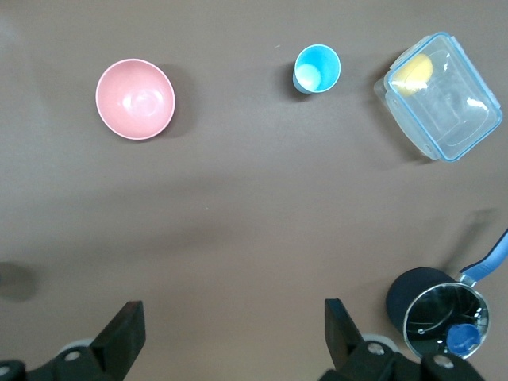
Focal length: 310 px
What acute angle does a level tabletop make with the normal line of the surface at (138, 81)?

Roughly 64 deg.

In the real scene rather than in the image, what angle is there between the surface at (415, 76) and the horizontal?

Roughly 12 deg.

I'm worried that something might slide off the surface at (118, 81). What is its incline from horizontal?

Roughly 42 deg.

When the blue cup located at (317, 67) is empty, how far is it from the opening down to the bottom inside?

Roughly 0.066 m.

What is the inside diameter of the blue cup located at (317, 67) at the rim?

Roughly 0.068 m.

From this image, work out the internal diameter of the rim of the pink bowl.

Roughly 0.123 m.

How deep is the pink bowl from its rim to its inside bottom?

Roughly 0.034 m.

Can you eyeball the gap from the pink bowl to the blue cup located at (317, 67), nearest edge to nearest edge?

Roughly 0.205 m.

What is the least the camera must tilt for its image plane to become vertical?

Roughly 80 deg.

